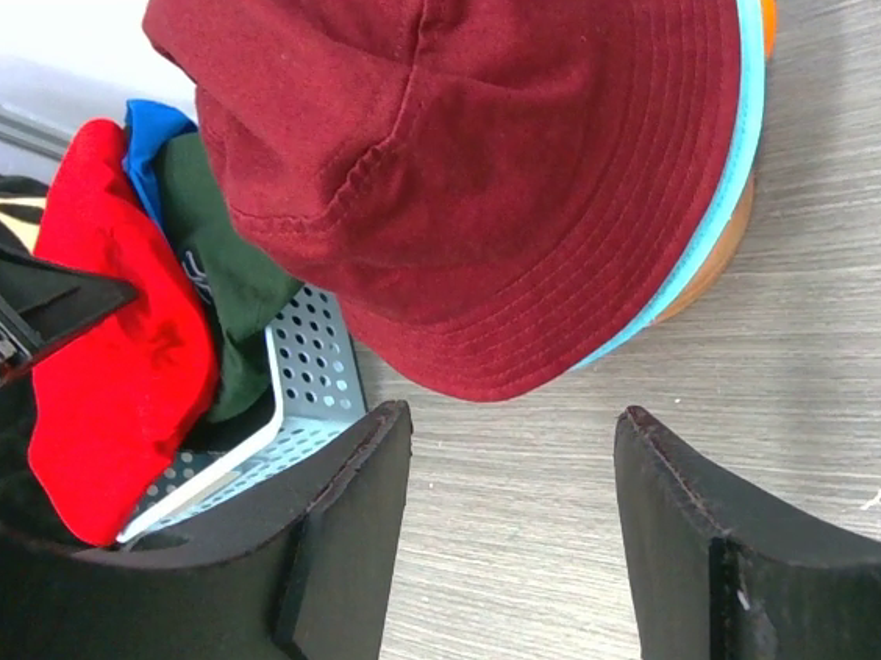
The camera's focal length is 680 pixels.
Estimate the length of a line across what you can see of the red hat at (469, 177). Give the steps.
Actual span ≈ 17.9 cm
Endpoints: (217, 177), (719, 177)
Span in pixels = 719 − 217 = 502 px
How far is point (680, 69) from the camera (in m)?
0.25
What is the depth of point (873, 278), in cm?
31.3
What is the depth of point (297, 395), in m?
0.43
